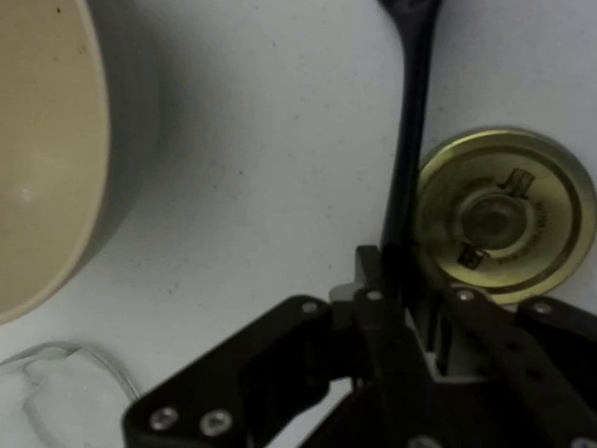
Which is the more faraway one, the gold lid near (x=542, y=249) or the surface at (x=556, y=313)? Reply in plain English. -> Out of the gold lid near (x=542, y=249) and the surface at (x=556, y=313), the one further from the camera is the gold lid near (x=542, y=249).
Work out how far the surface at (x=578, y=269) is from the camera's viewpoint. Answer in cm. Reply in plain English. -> Along the camera's viewing axis, the surface at (x=578, y=269) is 16.8 centimeters out.
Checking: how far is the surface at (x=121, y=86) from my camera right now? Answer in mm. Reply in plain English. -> The camera is separated from the surface at (x=121, y=86) by 127 millimeters.
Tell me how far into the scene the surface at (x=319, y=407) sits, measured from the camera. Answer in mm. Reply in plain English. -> The distance between the lens and the surface at (x=319, y=407) is 212 millimeters.
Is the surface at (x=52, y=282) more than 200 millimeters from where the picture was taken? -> no
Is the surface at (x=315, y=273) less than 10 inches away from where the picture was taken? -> yes
